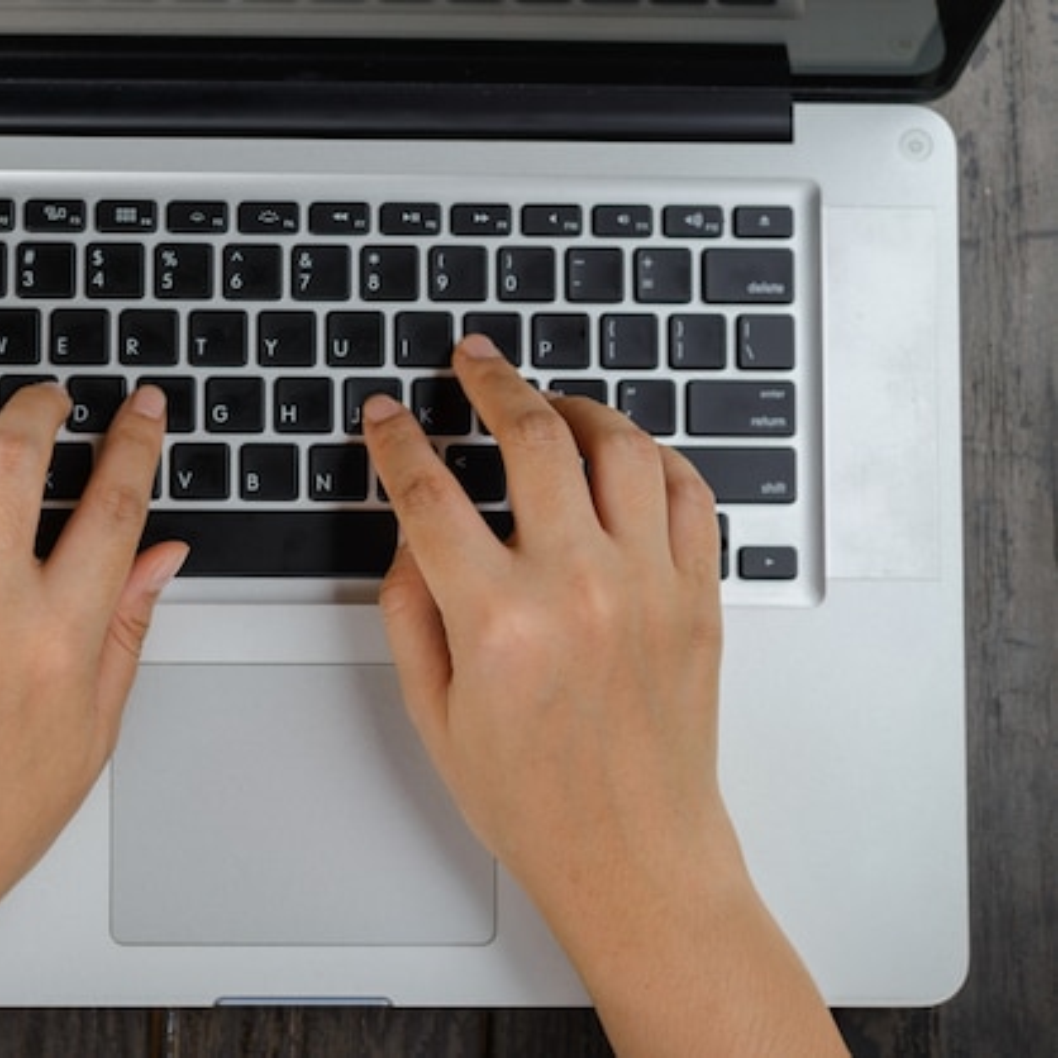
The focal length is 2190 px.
What's the distance from my viewpoint to the laptop hinge?
59.5 centimetres
Estimate the distance that separates the keyboard key at <747, 474> and the function key row at <297, 221>.
13.9 centimetres
